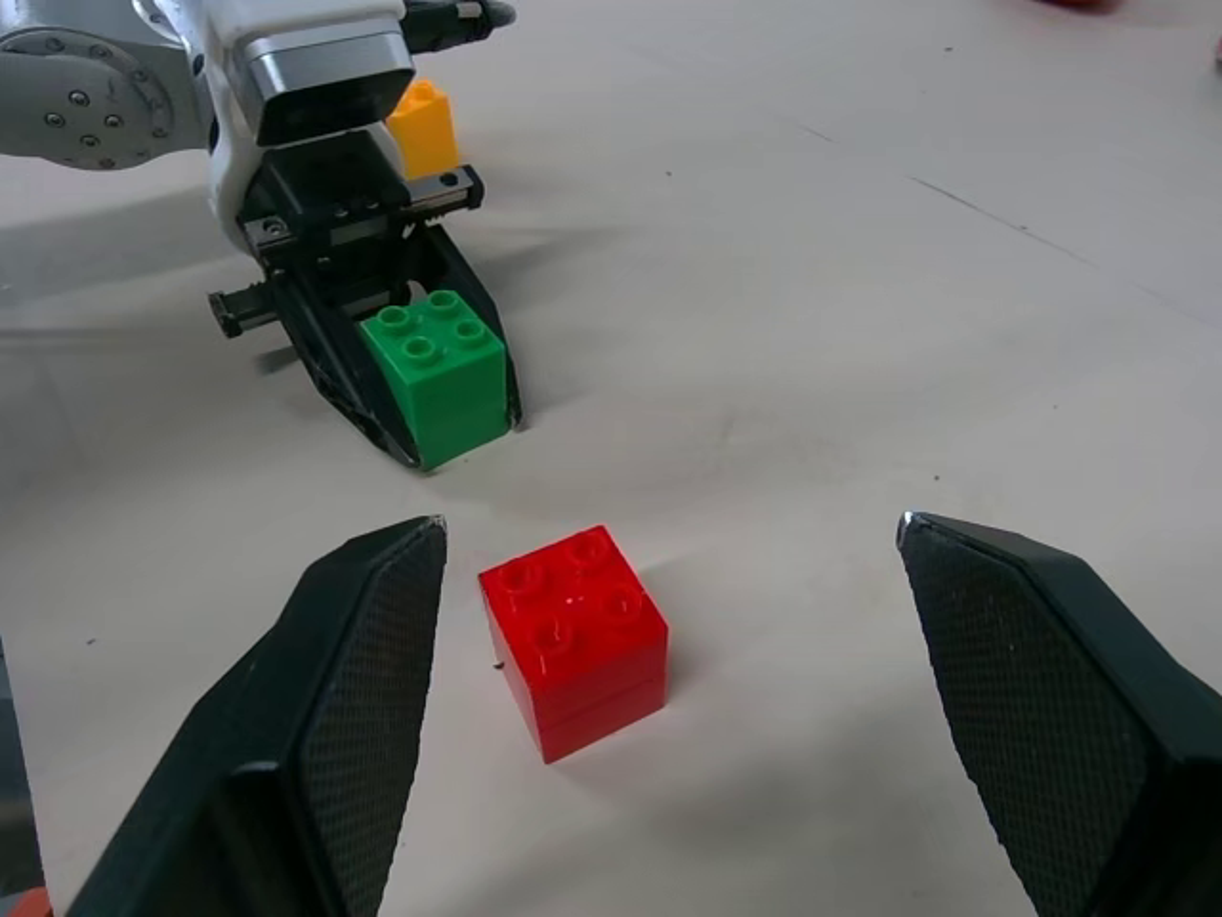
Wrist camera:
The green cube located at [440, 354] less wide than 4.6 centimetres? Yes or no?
yes
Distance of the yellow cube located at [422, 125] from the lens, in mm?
It's about 322 millimetres away.
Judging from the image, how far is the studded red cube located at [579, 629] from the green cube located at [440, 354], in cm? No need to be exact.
That's roughly 10 centimetres.
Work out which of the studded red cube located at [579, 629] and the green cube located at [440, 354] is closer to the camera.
I'd say the studded red cube.
